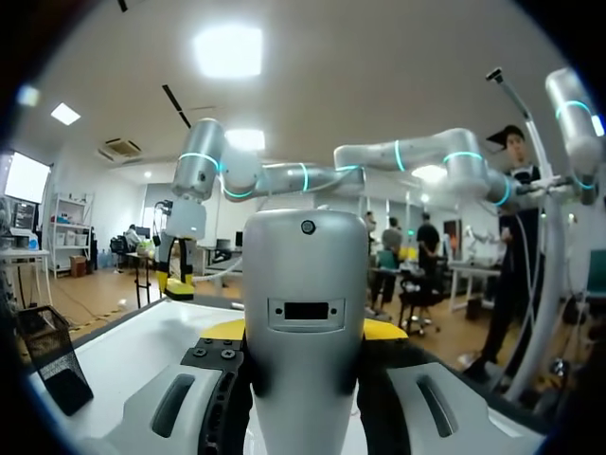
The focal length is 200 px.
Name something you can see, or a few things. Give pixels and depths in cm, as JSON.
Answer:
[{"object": "probe", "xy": [305, 314], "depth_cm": 6.9}]

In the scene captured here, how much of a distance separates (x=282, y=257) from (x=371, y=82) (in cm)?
232.6

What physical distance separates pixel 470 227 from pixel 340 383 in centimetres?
381.3

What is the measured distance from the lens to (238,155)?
0.42 m

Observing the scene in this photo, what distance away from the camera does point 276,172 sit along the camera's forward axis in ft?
1.82

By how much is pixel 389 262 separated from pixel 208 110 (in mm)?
3095

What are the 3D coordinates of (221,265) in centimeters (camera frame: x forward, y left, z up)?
(158.8, 73.9, -26.8)

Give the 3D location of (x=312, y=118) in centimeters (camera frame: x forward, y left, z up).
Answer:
(241.2, -7.0, 157.2)

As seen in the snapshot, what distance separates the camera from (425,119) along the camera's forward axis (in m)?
2.00

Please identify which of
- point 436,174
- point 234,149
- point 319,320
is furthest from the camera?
point 436,174

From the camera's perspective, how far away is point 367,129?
8.299 feet

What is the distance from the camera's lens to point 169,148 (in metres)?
2.88

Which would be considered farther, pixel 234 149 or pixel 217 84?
pixel 217 84

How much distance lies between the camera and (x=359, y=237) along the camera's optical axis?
0.249 feet

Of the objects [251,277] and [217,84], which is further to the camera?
[217,84]

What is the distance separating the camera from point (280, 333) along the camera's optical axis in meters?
0.07

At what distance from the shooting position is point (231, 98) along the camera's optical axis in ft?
6.17

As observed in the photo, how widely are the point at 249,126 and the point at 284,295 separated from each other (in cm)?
311.4
